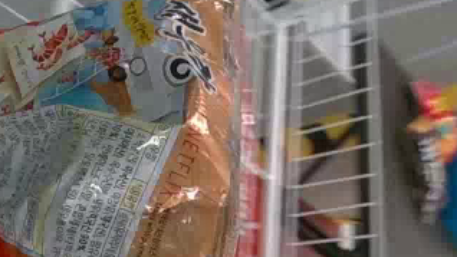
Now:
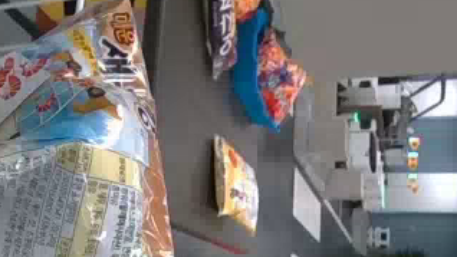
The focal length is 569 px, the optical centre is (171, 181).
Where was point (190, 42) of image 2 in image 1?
[397, 195]
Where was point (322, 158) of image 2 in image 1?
out of view
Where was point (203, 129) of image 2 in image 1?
out of view
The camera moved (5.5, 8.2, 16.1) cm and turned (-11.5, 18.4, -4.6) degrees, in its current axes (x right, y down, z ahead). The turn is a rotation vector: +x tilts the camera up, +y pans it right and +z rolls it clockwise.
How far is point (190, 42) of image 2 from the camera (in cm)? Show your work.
In image 1: (397, 195)
Lens distortion: small
Without the rotation = (397, 195) rotated by (11.5, -18.4, 4.6) degrees = (207, 92)
Parallax in y = 92 − 42 = 50 px
Pixels from centre = 92 − 181 = -89 px
Depth = (focal length × move down − pixels from centre × move ahead) / parallax = (569 × 8.2 − (-89) × 16.1) / 50 = (4665.8 − (-1432.9)) / 50 = 6098.7 / 50 = 122.0 cm
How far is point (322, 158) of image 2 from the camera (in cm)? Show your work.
In image 1: out of view, so can't triangulate
Estimated depth ≈ 612.5 cm
